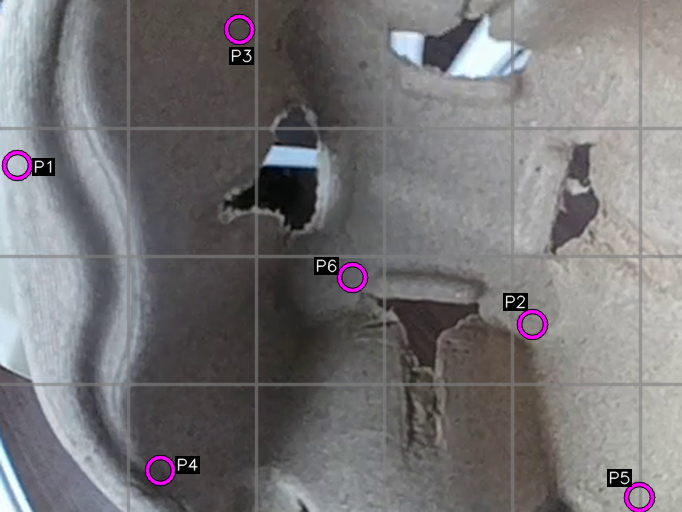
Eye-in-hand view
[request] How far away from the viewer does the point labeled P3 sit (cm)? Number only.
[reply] 6.3
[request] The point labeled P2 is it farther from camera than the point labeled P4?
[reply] yes
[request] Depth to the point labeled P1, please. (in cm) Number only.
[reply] 5.2
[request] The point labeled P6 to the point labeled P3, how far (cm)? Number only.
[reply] 4.7
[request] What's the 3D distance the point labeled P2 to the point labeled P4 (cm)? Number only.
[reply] 6.5
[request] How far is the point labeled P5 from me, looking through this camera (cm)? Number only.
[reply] 7.2
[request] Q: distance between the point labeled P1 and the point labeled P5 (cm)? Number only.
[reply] 9.2
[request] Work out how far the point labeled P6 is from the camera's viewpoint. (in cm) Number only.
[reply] 9.7
